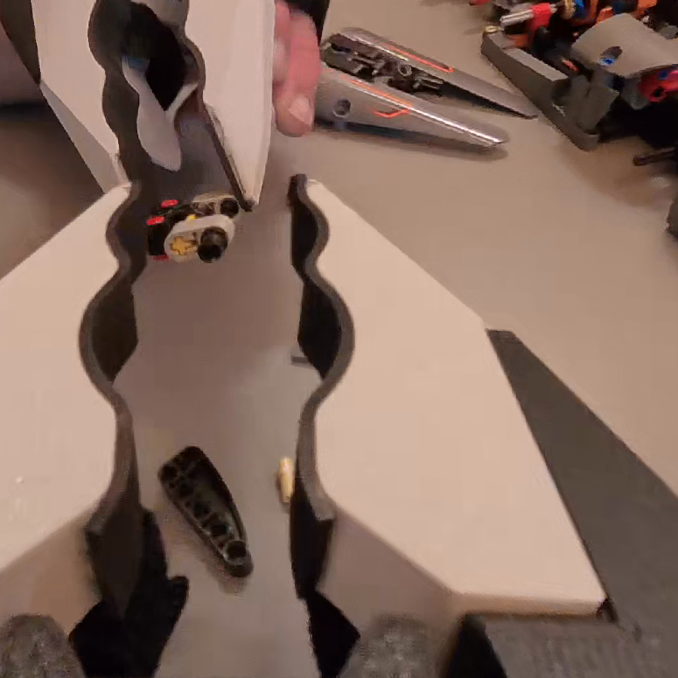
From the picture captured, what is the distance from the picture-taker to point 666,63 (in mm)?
268

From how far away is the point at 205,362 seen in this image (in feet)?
0.807

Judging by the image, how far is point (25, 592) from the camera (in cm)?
6.4

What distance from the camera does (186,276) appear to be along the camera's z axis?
10.81 inches

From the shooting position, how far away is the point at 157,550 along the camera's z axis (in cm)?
19.9

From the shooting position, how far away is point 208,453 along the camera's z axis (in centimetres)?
22.2

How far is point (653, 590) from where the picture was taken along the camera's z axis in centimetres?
7.3
